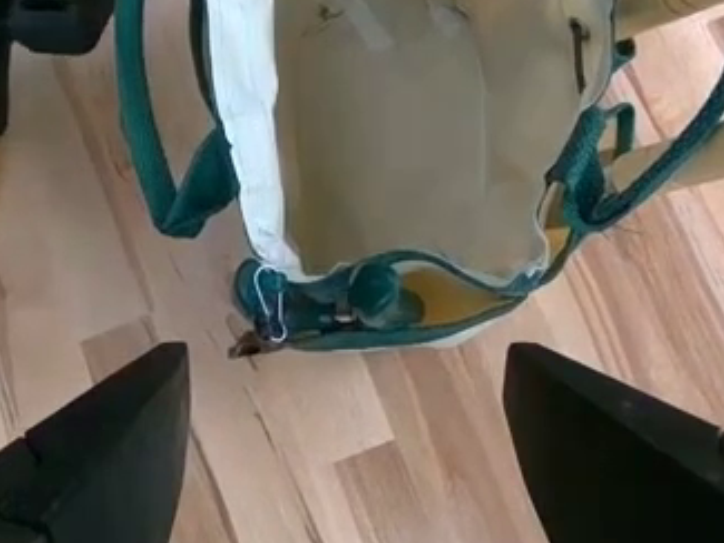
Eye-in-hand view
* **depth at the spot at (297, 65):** 0.38 m
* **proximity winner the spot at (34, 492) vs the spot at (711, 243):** the spot at (34, 492)
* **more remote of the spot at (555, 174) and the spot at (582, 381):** the spot at (555, 174)
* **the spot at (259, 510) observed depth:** 0.35 m
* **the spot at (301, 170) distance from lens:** 0.37 m
